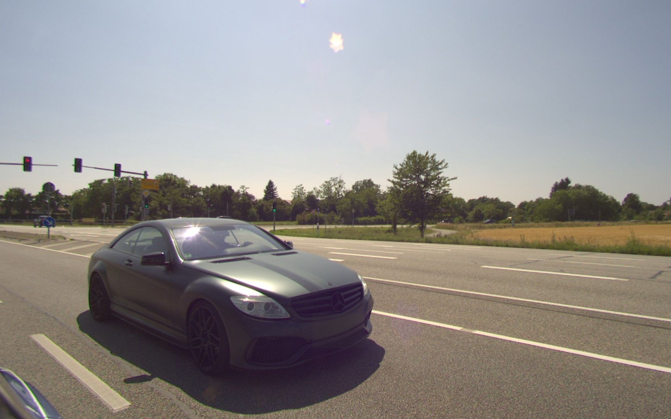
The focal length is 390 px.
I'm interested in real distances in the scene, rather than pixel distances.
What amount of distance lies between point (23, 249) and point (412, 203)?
81.0 feet

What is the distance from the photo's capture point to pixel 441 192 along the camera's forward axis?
112 ft

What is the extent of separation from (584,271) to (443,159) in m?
24.3

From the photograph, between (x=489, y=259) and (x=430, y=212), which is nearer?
(x=489, y=259)

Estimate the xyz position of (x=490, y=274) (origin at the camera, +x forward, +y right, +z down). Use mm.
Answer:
(8475, 3426, 1402)

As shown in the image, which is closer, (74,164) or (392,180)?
(392,180)

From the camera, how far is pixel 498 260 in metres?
11.6

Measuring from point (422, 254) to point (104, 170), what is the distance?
1564 inches

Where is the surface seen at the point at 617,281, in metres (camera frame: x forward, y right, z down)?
(7.50, 5.54, 1.38)

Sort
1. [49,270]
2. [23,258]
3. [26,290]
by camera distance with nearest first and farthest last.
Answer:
[26,290] < [49,270] < [23,258]

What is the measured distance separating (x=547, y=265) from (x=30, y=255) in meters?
18.1

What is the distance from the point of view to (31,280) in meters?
9.20

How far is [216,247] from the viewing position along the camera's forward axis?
548cm

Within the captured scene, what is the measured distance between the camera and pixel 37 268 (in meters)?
11.3

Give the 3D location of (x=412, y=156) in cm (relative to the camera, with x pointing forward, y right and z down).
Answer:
(3221, 651, -432)

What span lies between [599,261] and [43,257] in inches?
735

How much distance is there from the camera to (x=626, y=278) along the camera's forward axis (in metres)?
7.77

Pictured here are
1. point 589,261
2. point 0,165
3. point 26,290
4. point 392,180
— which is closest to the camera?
point 26,290

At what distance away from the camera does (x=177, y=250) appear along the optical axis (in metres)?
6.47

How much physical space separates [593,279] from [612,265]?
12.2ft

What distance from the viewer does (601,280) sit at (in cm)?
780

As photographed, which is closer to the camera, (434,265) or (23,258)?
(434,265)

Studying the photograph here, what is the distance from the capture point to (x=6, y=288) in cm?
817
